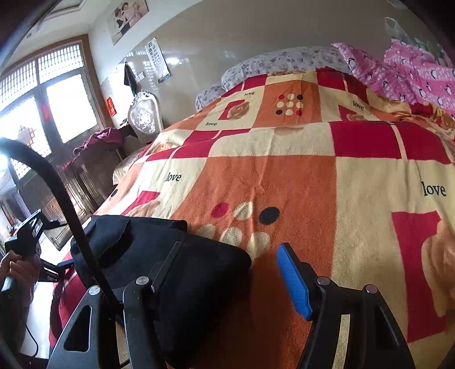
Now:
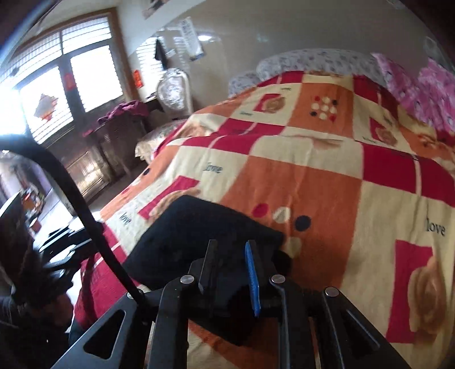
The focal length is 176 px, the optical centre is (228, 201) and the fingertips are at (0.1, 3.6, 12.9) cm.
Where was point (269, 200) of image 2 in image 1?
[229, 198]
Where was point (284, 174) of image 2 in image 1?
[245, 168]
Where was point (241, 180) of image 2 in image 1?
[199, 184]
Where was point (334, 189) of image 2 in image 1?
[304, 172]
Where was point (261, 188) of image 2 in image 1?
[220, 188]
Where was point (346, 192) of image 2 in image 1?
[318, 173]
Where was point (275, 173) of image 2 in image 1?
[235, 169]
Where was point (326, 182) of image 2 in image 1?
[293, 167]
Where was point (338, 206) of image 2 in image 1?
[312, 190]
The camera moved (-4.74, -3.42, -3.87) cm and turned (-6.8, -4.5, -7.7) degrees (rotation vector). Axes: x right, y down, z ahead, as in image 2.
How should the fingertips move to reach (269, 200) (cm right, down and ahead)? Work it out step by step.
In image 1: (229, 198)
Lens distortion: small
Corrected for the turn = (229, 198) rotated by (6.8, 4.5, 7.7) degrees = (245, 178)
Shift in x = 245 - 269 = -24 px
Pixels from centre = 245 - 228 = 17 px
Depth = (focal length × move right - pixels from centre × move ahead) / shift = (176 × (-4.74) - 17 × (-3.87)) / (-24) = (-834.24 - (-65.79)) / (-24) = -768.45 / (-24) = 32.0 cm
Right of the camera = (x - centre x) × depth / focal length = (269 - 228) × 32.0 / 176 = 7.5 cm
Down from the camera = (y - centre y) × depth / focal length = (200 - 201) × 32.0 / 176 = -0.2 cm
Offset = (right, down, depth) - fingertips = (7.5, -0.2, 32.0) - (0.1, 3.6, 12.9) = (7.4, -3.8, 19.1) cm
Between the fingers? no
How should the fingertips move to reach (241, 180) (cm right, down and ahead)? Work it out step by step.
In image 1: (199, 184)
Lens distortion: small
Corrected for the turn = (199, 184) rotated by (6.8, 4.5, 7.7) degrees = (217, 160)
Shift in x = 217 - 241 = -24 px
Pixels from centre = 217 - 228 = -11 px
Depth = (focal length × move right - pixels from centre × move ahead) / shift = (176 × (-4.74) - (-11) × (-3.87)) / (-24) = (-834.24 - 42.57) / (-24) = -876.81 / (-24) = 36.5 cm
Right of the camera = (x - centre x) × depth / focal length = (241 - 228) × 36.5 / 176 = 2.7 cm
Down from the camera = (y - centre y) × depth / focal length = (180 - 201) × 36.5 / 176 = -4.4 cm
Offset = (right, down, depth) - fingertips = (2.7, -4.4, 36.5) - (0.1, 3.6, 12.9) = (2.6, -8.0, 23.6) cm
Between the fingers? no
